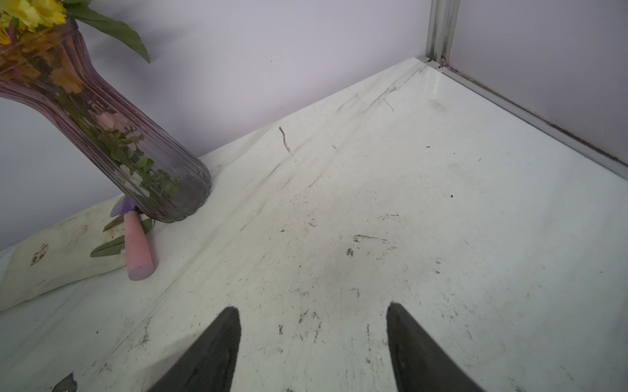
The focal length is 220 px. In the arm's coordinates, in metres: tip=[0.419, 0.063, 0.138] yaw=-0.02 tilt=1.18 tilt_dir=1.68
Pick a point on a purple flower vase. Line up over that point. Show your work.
Purple flower vase: at (102, 128)
Going straight down, the gripper lands at: (352, 349)
Gap right in the picture ≈ -0.213 m
Gap up in the picture ≈ 0.173 m
Picture right, in the arm's axes = (cos(yaw), sin(yaw)) = (cos(-0.02), sin(-0.02)) = (1.000, -0.020)
Picture up, in the arm's axes = (-sin(yaw), cos(yaw)) = (0.020, 1.000)
Move = gap right * picture right + gap up * picture up = -0.213 * (1.000, -0.020) + 0.173 * (0.020, 1.000) = (-0.210, 0.177) m
Goal = tip + move = (0.419, 0.063) + (-0.210, 0.177) = (0.209, 0.240) m
Distance to move = sqrt((-0.210)^2 + 0.177^2) = 0.275 m
Already lined up (within 0.02 m)? 0.275 >= 0.02, so no
